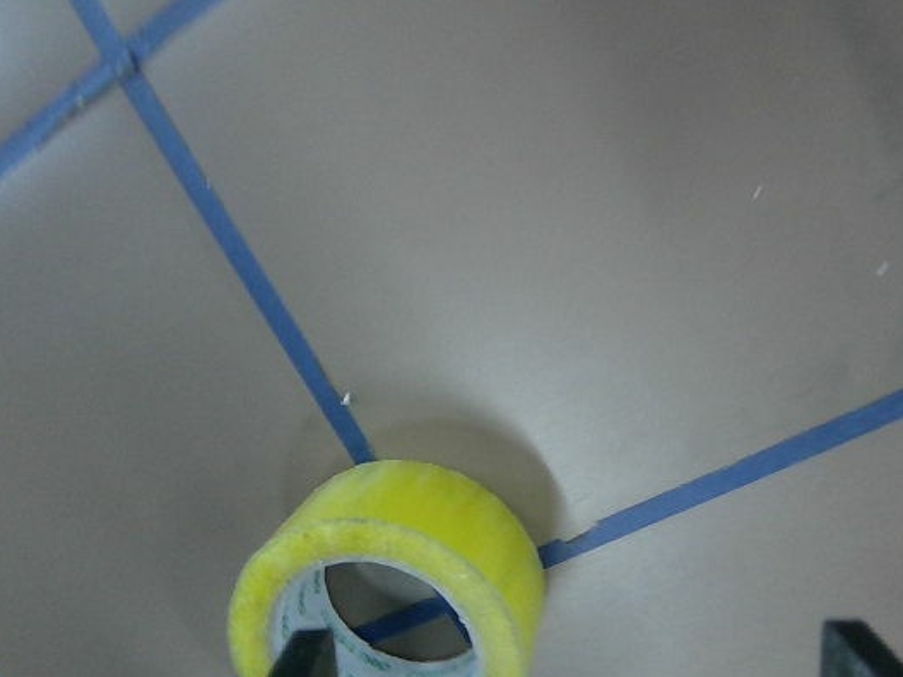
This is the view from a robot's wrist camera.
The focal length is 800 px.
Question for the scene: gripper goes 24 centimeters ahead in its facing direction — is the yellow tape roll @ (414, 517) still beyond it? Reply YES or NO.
NO
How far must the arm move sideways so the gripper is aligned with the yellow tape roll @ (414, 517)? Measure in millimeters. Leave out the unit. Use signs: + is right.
-47
